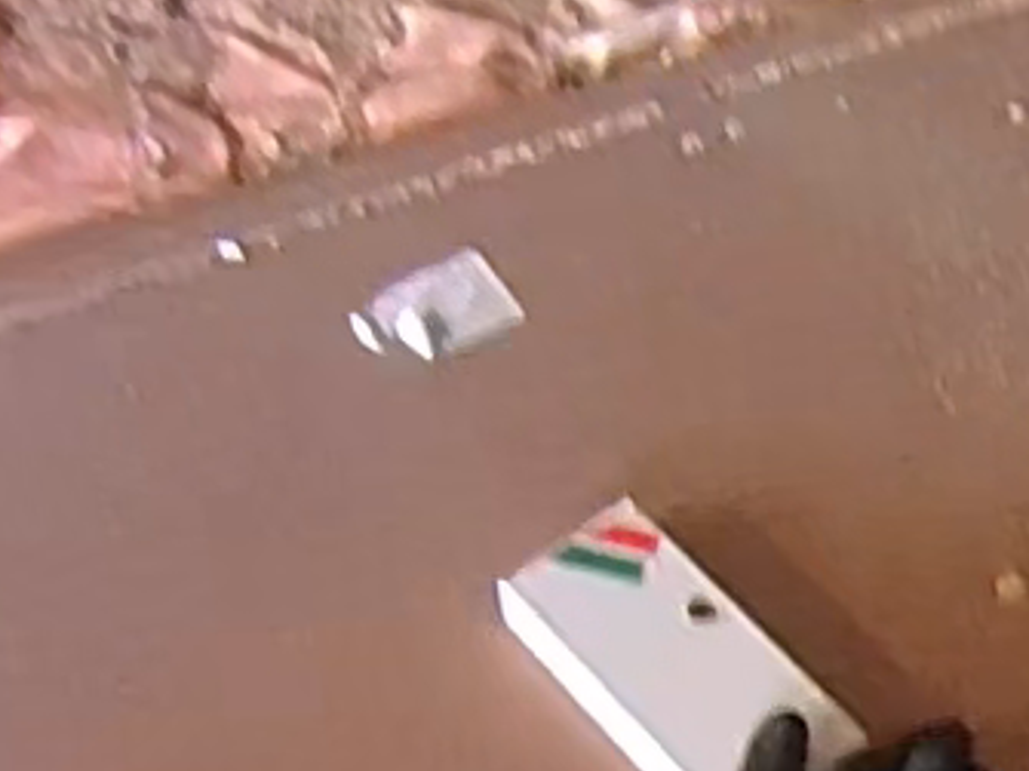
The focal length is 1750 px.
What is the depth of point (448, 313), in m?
0.606
